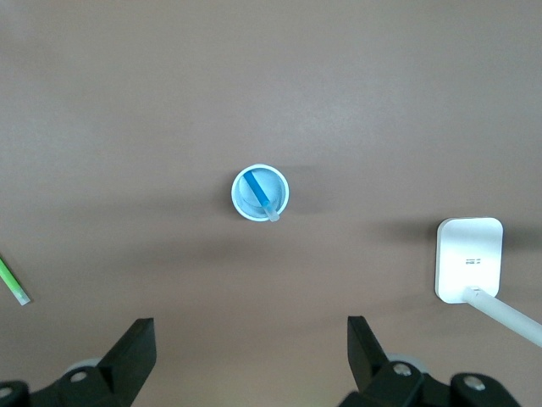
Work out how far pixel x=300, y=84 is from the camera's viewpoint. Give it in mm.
It's about 580 mm away.
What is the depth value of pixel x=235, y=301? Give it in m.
It's 0.642 m away.
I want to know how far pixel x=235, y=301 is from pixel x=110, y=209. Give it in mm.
~294 mm
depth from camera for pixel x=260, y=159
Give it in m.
0.600 m, roughly.
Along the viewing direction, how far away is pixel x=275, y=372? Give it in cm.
Pixel x=275, y=372 sits about 66.9 cm away.
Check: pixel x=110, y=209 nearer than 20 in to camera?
no
